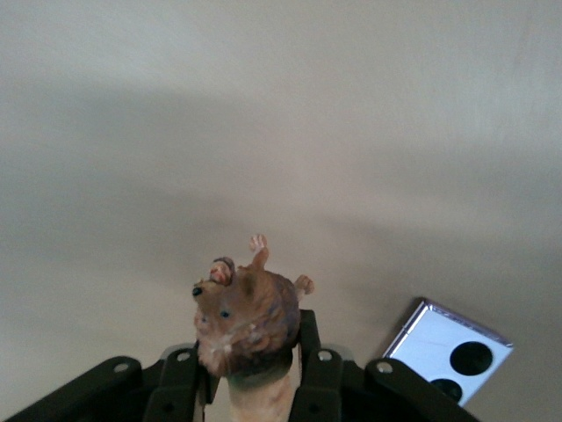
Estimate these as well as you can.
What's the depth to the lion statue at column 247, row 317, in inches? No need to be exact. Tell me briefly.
In camera coordinates, the lion statue at column 247, row 317 has a depth of 4 in.
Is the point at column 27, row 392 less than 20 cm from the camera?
no
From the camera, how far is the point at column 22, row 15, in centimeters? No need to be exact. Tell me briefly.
The depth of the point at column 22, row 15 is 23 cm.
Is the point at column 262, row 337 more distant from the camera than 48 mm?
yes
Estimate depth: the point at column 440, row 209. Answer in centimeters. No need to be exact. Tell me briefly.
In this image, the depth of the point at column 440, row 209 is roughly 24 cm.
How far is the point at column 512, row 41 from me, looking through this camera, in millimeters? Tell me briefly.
The depth of the point at column 512, row 41 is 204 mm.
